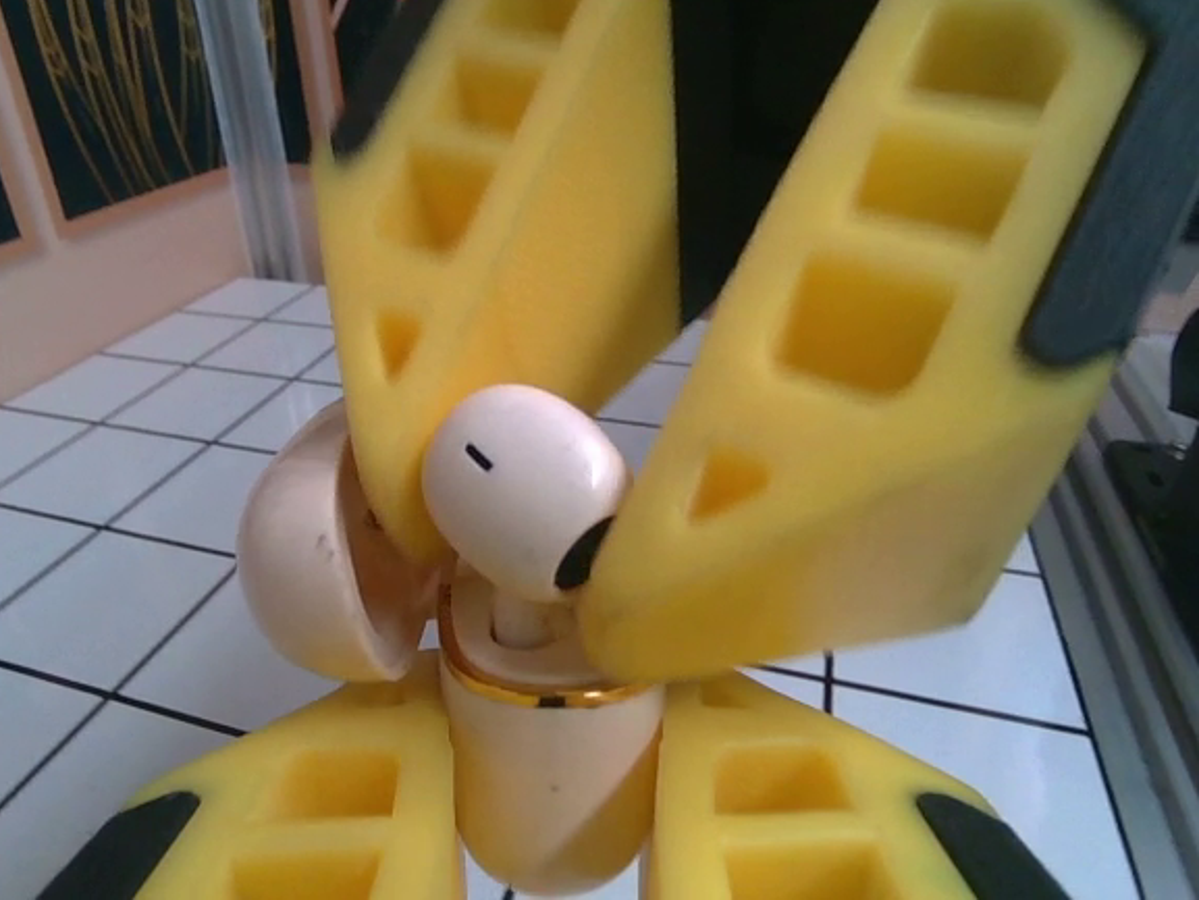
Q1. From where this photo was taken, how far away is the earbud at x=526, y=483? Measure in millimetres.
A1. 61 mm.

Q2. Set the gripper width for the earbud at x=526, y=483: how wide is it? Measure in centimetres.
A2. 1.5 cm.

